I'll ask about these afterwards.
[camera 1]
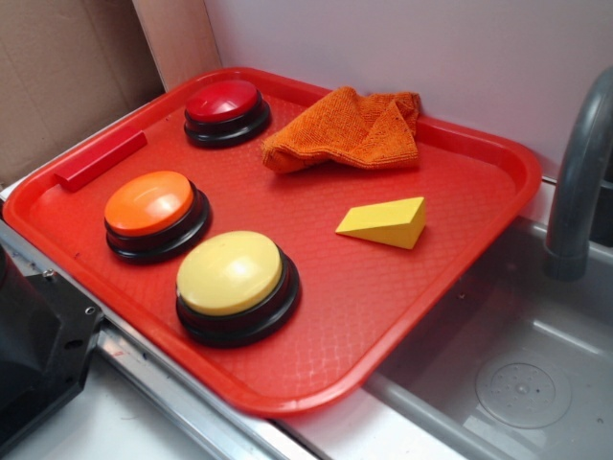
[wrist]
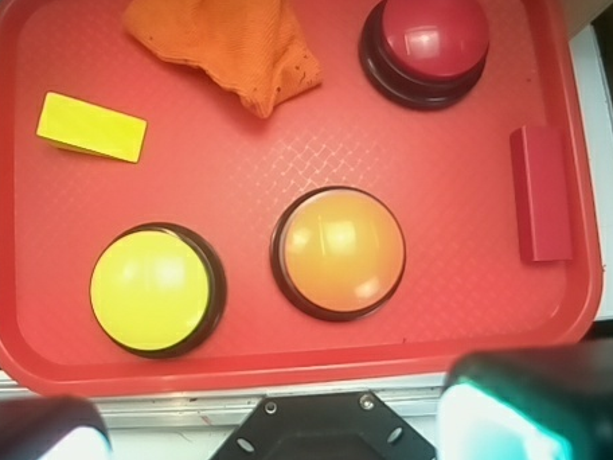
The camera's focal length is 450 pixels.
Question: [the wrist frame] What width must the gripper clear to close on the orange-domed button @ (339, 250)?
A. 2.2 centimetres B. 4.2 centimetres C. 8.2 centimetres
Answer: C.

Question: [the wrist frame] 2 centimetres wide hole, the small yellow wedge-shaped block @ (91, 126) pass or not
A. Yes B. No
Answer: B.

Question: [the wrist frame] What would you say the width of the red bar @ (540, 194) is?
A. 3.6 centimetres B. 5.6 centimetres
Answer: A.

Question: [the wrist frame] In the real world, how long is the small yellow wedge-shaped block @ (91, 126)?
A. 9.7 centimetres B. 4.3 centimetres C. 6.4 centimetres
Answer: C.

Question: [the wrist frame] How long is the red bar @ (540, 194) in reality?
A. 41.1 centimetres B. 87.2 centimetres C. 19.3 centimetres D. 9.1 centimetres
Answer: D.

